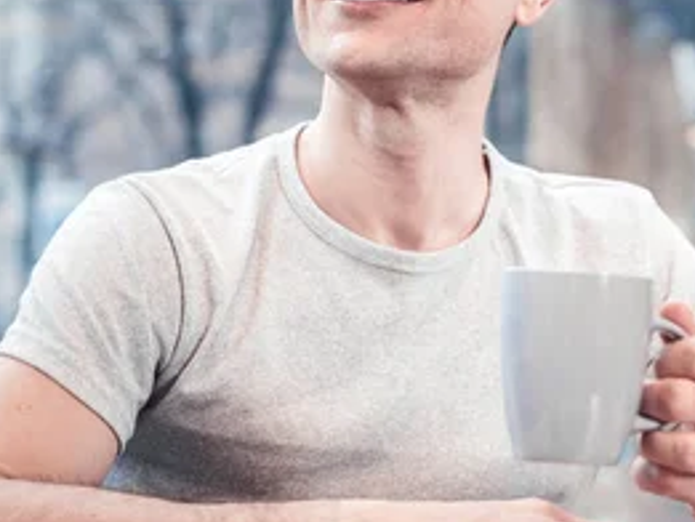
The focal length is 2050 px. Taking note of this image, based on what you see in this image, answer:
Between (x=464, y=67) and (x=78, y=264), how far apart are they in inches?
14.9

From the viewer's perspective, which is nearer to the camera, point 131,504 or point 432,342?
point 131,504

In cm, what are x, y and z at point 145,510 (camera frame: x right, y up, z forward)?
(-12, -15, 124)

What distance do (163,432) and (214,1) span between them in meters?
3.73

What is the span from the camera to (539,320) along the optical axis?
1138 mm

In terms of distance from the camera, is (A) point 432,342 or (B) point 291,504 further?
(A) point 432,342

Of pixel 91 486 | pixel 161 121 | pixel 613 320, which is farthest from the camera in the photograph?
pixel 161 121

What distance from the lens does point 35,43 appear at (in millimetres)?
4982

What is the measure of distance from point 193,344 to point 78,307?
0.11 metres

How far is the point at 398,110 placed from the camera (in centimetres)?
166

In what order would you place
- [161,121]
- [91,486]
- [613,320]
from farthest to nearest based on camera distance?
1. [161,121]
2. [91,486]
3. [613,320]

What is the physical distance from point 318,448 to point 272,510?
0.96 feet

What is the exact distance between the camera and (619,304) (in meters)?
1.13

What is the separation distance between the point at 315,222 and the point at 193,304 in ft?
0.44

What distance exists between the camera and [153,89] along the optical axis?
511 centimetres

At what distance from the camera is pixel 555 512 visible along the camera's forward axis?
1.21 m

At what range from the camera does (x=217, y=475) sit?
5.14 feet

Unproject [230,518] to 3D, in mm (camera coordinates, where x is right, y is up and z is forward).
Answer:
(-70, -153, 1229)

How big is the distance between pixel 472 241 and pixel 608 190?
22cm

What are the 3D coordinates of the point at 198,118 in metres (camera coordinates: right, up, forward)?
(-0.36, 0.35, 5.03)

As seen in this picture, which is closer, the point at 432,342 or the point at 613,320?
the point at 613,320

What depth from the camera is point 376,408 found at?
154cm

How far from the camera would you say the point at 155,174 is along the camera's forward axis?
1.62m
